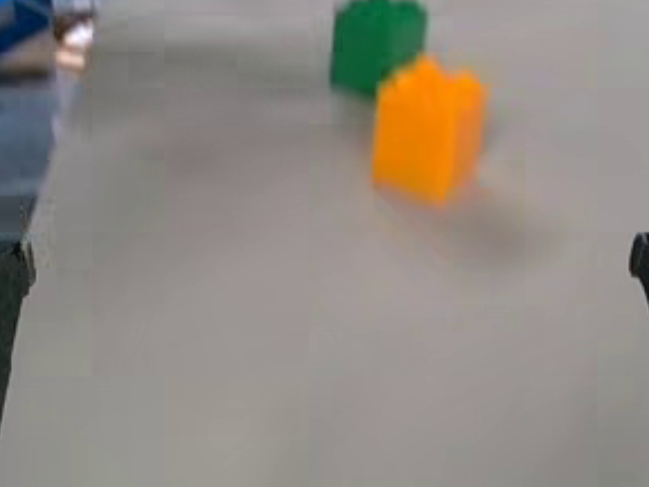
width of the orange-yellow cube at pixel 431,107?
about 1.7 in
Please tell me whether the orange-yellow cube at pixel 431,107 or the green cube at pixel 381,28 is farther from the camera.
the green cube
